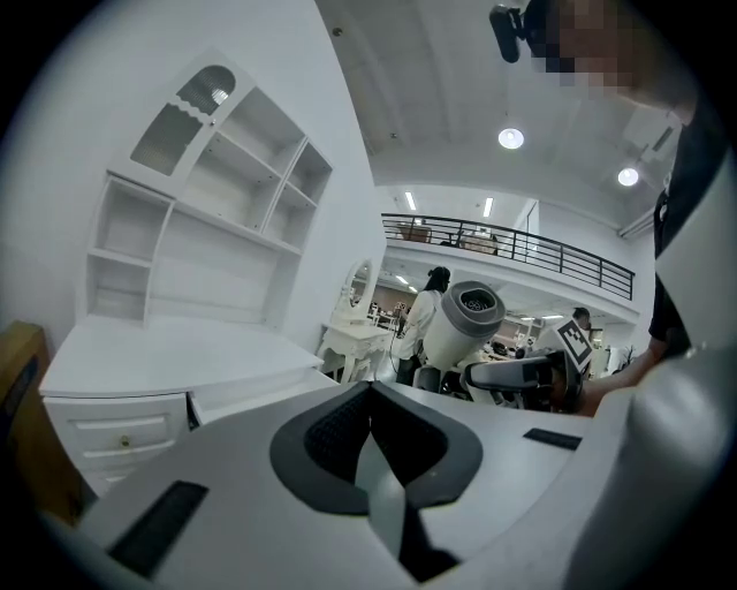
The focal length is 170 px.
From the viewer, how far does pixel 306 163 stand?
98.1cm

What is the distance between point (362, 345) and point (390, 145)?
5.67 meters

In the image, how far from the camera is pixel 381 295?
6.62 metres

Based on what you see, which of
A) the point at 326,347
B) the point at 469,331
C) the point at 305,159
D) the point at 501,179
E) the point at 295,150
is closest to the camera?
the point at 469,331

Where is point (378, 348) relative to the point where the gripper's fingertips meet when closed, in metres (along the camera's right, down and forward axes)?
(0.129, 0.611, 1.994)

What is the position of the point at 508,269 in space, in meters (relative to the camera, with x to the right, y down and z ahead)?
(3.276, -0.606, 3.382)

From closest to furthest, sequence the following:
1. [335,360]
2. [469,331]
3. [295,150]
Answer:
[469,331]
[295,150]
[335,360]

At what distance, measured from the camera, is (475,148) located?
11.228 ft

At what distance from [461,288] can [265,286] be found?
1.20 m

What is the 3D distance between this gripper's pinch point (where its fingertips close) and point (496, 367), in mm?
135

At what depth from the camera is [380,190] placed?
18.673ft

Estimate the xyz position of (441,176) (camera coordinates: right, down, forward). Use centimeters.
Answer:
(212.4, -338.4, 420.5)

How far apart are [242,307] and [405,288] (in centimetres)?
570.2

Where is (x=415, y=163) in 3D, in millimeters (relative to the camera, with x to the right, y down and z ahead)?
(1403, -3877, 4303)

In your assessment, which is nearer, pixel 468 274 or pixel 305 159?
pixel 305 159

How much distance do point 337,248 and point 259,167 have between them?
1.03 m

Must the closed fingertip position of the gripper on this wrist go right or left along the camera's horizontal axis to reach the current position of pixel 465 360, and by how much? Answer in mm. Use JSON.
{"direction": "right", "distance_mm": 113}

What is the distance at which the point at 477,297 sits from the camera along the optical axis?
0.18 meters

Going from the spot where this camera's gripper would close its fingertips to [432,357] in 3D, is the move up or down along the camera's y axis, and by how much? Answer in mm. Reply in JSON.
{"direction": "down", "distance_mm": 32}

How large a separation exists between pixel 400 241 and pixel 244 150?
428.4 cm

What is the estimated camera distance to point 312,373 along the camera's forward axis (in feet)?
2.67

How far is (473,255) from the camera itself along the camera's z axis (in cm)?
371.4

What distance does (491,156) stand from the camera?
3.34 meters

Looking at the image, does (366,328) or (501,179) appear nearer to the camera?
(366,328)

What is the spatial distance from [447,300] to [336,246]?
1.57 meters

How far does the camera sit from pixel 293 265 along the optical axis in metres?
1.03

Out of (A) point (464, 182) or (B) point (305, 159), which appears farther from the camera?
(A) point (464, 182)
